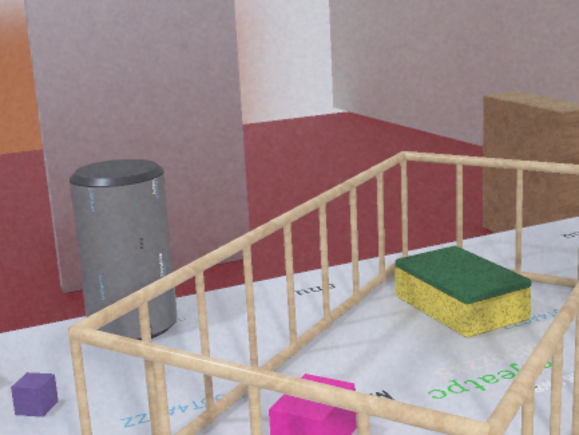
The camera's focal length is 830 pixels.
**From where the camera stands, is point column 578, row 107 or point column 16, row 434 closer? Answer in a sentence.**
The closer one is point column 16, row 434.

**From where the camera stands, is point column 221, row 109 or point column 141, row 309 closer? Answer in a sentence.**
The closer one is point column 141, row 309.

**From where the camera stands, is point column 300, row 238 or the block at column 310, row 427 closer? Answer in a sentence.**
The closer one is the block at column 310, row 427.

**From where the camera stands, is point column 99, row 224 or point column 375, row 419 closer? Answer in a sentence.**
The closer one is point column 375, row 419.

**How far is point column 141, row 309 from point column 300, row 238? Answer in a sentence.**
That's roughly 97.5 inches.

